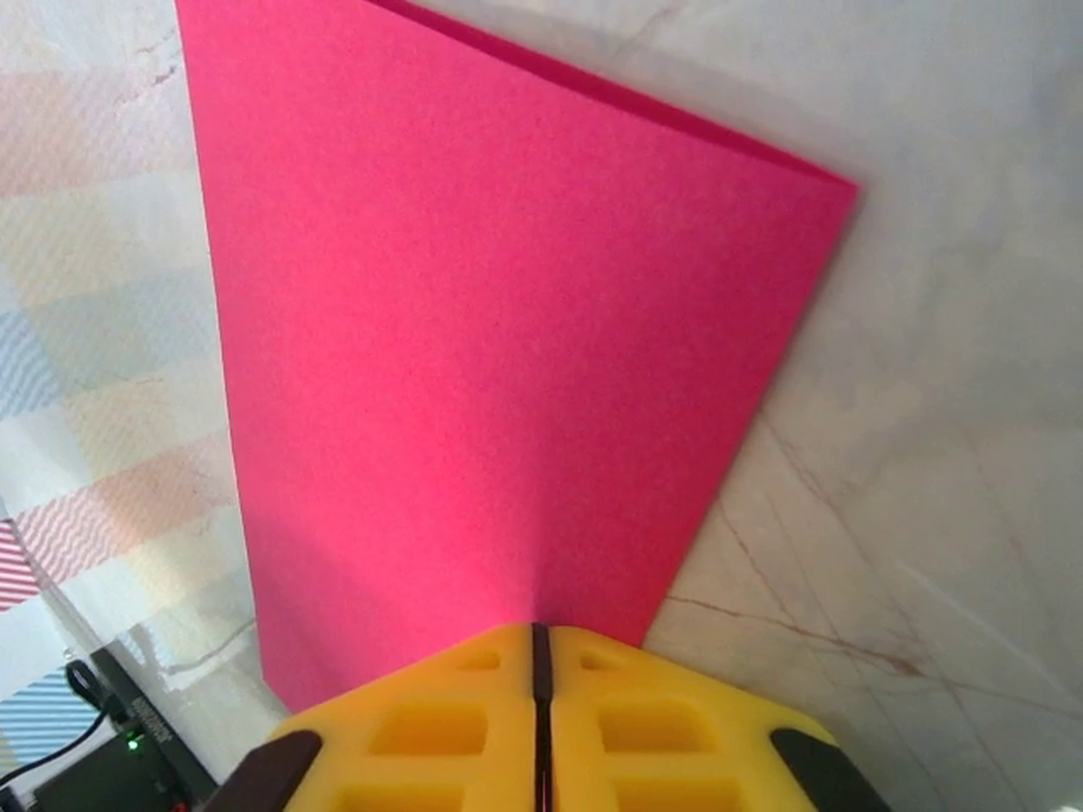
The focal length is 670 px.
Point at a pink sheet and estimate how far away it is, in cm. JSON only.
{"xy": [516, 286], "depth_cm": 7.2}
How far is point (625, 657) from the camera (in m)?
0.078
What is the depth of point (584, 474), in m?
0.077
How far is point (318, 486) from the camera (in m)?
0.126
